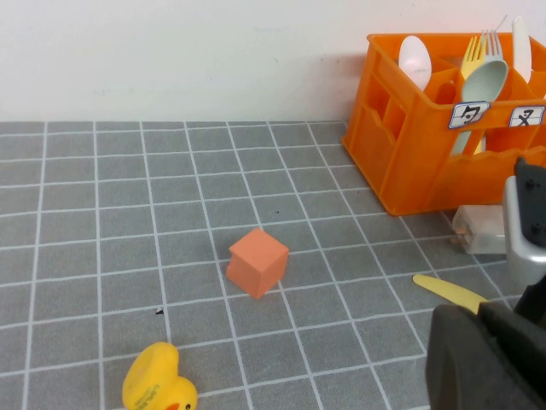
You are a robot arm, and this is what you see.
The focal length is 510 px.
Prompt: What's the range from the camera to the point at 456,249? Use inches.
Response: That's 20.8in.

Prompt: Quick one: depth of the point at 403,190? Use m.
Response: About 0.532m from the camera.

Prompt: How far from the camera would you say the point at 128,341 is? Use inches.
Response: Close to 15.8in.

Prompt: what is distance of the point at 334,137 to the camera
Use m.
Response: Somewhere near 0.660m.

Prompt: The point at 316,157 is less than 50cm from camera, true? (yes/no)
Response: no

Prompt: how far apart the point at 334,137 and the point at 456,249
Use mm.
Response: Best guess: 216mm.

